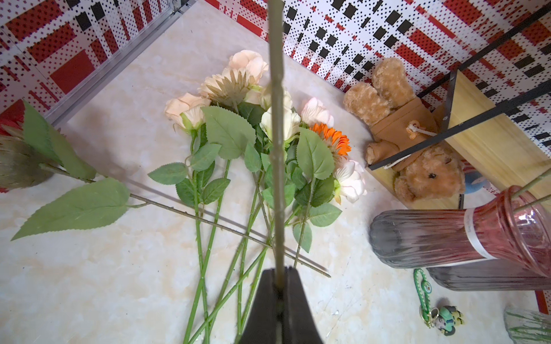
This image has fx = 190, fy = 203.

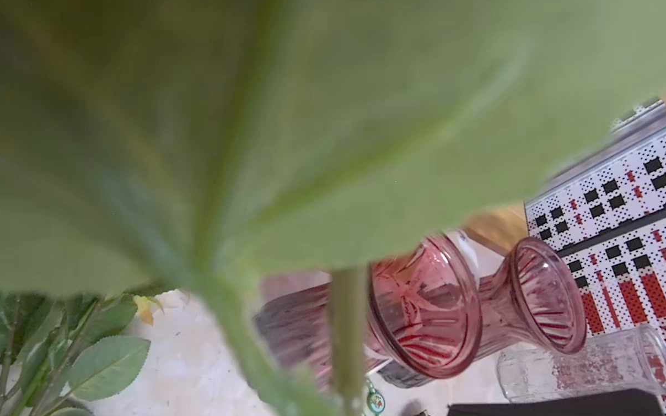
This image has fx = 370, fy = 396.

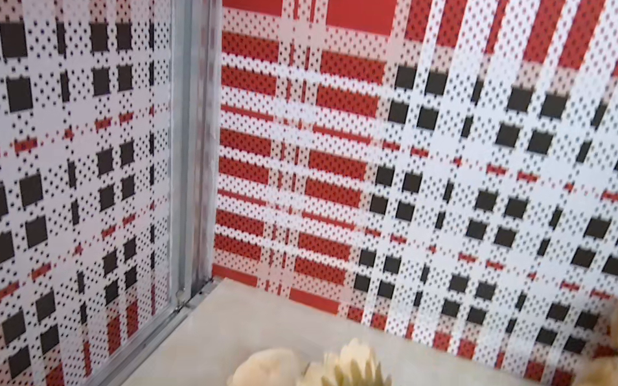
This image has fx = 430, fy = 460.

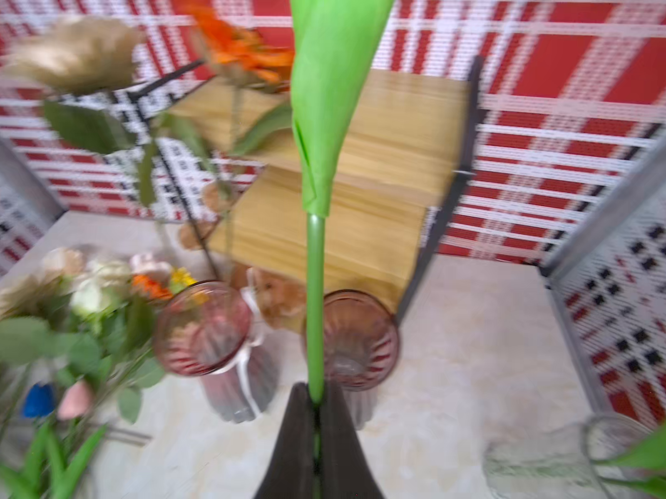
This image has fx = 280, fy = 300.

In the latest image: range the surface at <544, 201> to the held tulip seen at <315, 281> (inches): 24.1
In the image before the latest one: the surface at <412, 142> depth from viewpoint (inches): 18.6
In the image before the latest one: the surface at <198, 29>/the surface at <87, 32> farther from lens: surface at <198, 29>
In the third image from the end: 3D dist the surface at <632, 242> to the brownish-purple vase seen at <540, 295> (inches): 17.6
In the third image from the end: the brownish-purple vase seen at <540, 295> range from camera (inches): 13.4
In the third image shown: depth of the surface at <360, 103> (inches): 18.6
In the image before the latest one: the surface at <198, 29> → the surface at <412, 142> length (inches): 10.0
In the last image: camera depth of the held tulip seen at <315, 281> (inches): 3.0
